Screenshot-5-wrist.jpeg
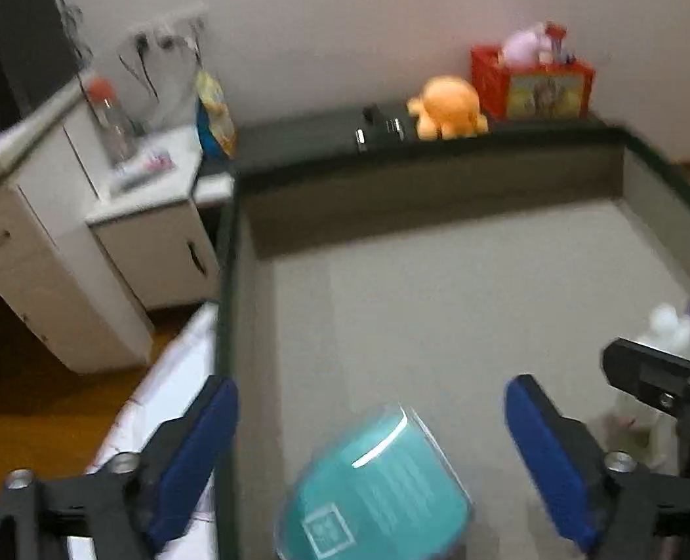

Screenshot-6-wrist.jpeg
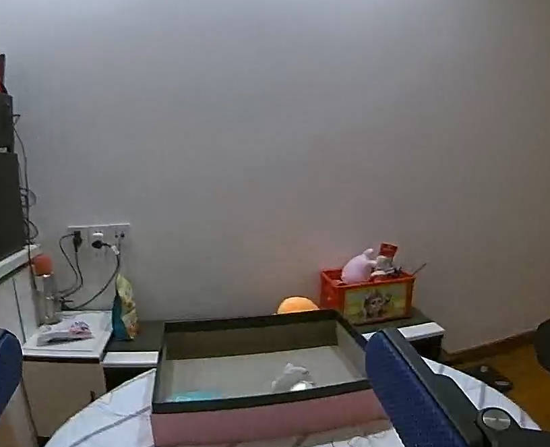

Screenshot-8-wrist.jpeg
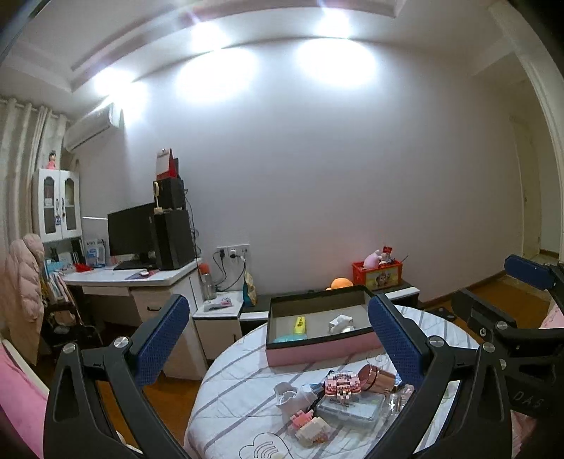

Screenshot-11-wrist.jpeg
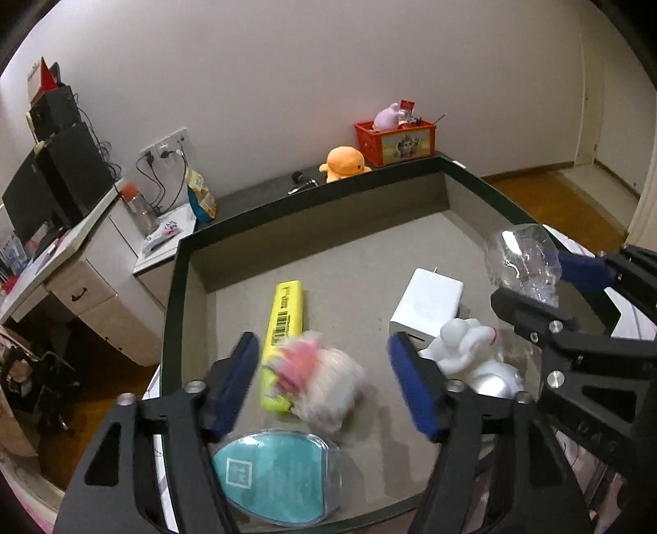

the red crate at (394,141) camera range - 924 millimeters
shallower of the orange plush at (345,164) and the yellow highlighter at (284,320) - the yellow highlighter
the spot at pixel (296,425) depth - 133 millimeters
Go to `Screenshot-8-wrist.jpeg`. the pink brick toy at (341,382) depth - 240 millimeters
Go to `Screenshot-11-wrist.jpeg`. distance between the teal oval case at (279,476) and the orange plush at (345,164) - 921 millimeters
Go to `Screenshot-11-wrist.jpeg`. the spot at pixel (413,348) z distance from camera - 92 millimeters
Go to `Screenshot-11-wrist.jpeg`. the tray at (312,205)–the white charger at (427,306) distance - 133 millimeters
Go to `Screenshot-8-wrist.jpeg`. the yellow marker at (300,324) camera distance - 498 millimeters
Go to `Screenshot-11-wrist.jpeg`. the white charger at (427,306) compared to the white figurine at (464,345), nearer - the white figurine
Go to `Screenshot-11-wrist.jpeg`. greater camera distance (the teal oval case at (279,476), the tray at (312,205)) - the tray
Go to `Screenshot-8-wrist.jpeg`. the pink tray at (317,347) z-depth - 363 millimeters
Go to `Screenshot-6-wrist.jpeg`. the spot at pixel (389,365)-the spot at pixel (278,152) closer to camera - the spot at pixel (389,365)
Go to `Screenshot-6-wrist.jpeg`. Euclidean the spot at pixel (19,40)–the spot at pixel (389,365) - 1731 millimeters
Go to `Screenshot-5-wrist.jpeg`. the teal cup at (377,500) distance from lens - 116 millimeters
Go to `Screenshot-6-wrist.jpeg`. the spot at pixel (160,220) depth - 1487 millimeters
